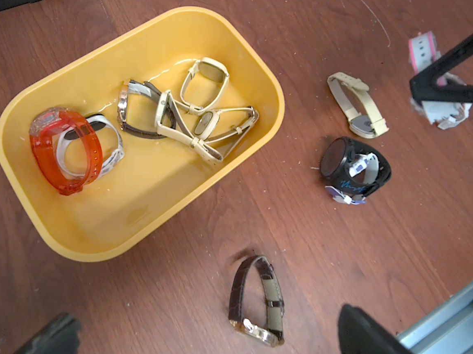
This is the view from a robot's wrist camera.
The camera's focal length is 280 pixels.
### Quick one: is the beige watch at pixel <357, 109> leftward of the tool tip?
no

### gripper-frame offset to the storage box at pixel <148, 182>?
left: 2.7in, down: 2.6in, forward: 7.5in

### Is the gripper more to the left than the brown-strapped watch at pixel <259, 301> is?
yes

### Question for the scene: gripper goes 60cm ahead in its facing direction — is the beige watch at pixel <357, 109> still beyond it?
no

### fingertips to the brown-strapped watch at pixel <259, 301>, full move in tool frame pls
right: 1.8in, down: 6.1in, forward: 4.8in

